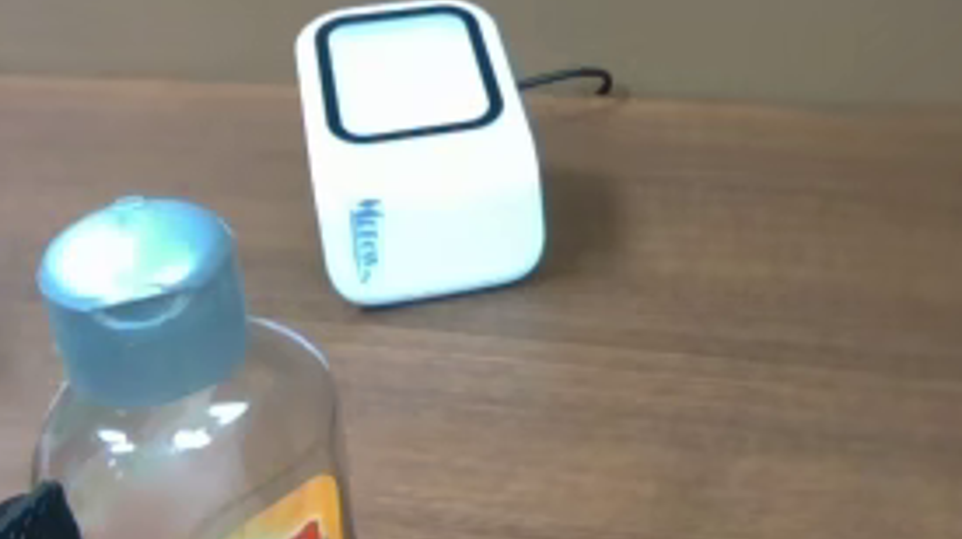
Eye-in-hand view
A grasp on the white barcode scanner requires a jaw opening of about 0.09 meters.
